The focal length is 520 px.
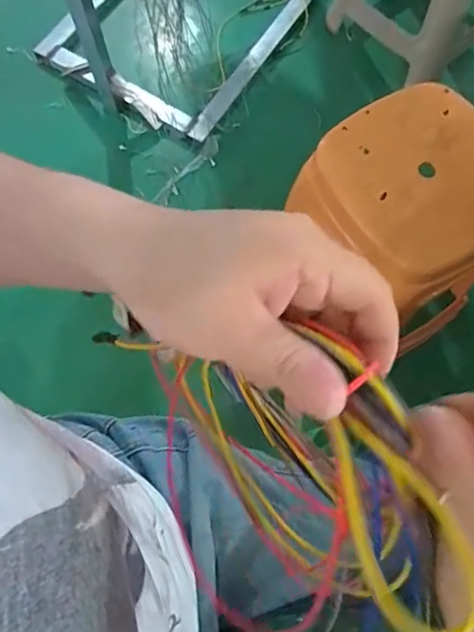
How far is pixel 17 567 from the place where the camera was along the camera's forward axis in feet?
0.662

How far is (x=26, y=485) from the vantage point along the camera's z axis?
0.221 m

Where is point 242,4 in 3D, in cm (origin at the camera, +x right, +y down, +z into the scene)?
(2.0, -82.7, 135.3)

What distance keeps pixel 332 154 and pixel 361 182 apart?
0.064 m

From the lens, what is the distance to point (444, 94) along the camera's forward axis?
755 millimetres

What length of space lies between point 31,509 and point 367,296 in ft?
0.510

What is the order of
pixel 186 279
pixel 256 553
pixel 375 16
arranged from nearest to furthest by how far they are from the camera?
pixel 186 279 → pixel 256 553 → pixel 375 16

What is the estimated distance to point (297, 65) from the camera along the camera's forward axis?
4.259 ft

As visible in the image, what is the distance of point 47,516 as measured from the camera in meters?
0.219

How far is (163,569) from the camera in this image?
36.7cm

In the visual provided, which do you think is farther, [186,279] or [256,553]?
[256,553]

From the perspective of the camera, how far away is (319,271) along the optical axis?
7.18 inches

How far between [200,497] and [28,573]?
0.300 metres

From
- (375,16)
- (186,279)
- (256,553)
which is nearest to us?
(186,279)

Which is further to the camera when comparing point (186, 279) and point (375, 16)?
point (375, 16)

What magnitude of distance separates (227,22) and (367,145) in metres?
0.807

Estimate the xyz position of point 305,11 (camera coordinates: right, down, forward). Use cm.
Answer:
(18.4, -79.7, 131.9)

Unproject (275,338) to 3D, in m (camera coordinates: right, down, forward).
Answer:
(0.015, 0.008, 0.188)

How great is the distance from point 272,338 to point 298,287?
0.021 meters

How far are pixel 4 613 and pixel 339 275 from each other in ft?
0.556

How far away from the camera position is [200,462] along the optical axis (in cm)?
51.4

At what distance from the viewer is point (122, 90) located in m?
1.160
